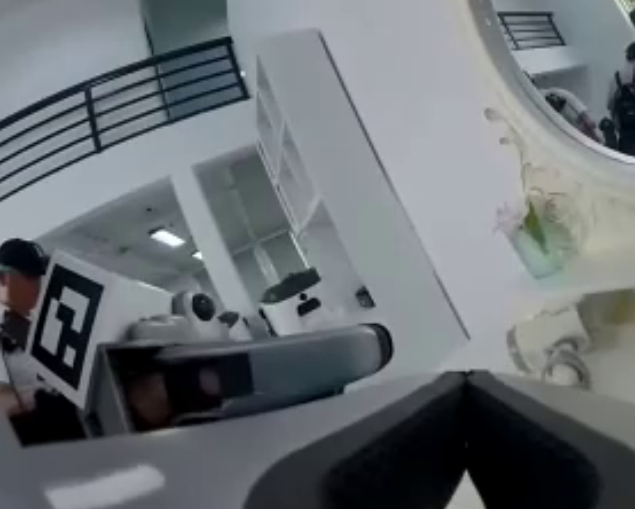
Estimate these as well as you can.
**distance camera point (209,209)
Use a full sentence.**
Point (209,209) has a depth from the camera of 3.23 m.

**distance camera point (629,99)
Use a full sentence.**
Point (629,99) has a depth from the camera of 0.30 m.

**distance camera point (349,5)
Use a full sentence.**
Point (349,5) has a depth from the camera of 0.89 m.

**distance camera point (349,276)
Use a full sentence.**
Point (349,276) has a depth from the camera of 1.83 m.

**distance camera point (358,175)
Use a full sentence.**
Point (358,175) has a depth from the camera of 1.20 m.

